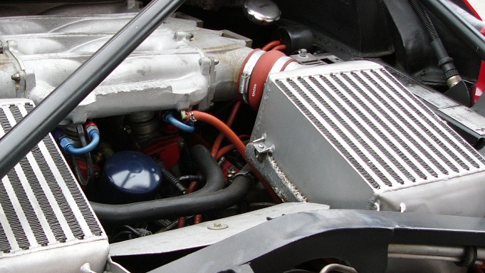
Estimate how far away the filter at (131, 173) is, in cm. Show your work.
Edges: (101, 177), (162, 177)
Physical span ≈ 10.2 cm
Apparent span = 162 − 101 = 61 px
Focal length ≈ 760 px
Depth = focal length × physical span / apparent span = 760 × 10.2 / 61 = 127.1 cm
